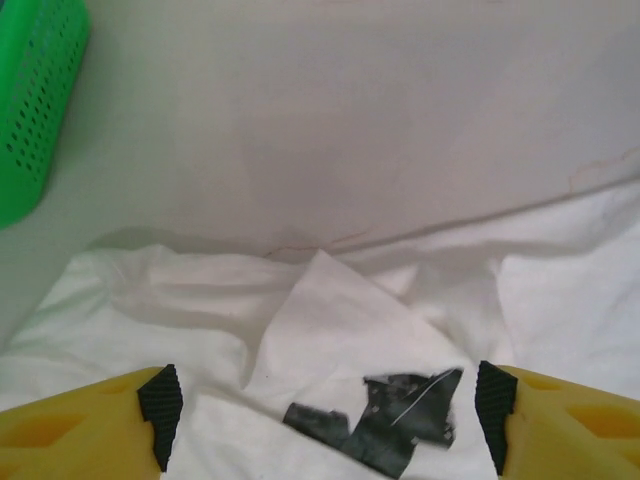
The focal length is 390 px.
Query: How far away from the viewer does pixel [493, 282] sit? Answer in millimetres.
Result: 266 mm
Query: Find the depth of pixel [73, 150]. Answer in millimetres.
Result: 279 mm
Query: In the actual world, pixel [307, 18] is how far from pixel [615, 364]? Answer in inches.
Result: 13.6 in
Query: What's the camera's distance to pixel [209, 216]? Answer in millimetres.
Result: 269 mm
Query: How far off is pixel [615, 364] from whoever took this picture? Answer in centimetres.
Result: 25.4 cm
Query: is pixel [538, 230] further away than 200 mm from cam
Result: yep
